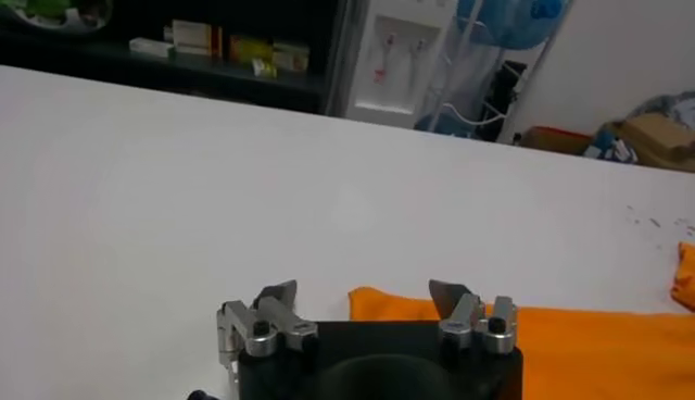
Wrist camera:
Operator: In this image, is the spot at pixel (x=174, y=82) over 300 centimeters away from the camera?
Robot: no
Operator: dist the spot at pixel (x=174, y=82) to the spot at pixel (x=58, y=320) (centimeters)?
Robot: Around 144.4 centimeters.
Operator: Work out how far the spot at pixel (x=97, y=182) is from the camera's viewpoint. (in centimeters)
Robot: Approximately 28.5 centimeters.
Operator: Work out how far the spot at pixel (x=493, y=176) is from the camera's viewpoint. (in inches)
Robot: Around 17.1 inches.
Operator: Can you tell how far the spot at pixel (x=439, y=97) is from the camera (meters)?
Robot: Around 1.759 meters.
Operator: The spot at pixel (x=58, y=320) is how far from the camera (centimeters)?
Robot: Depth: 19.9 centimeters.
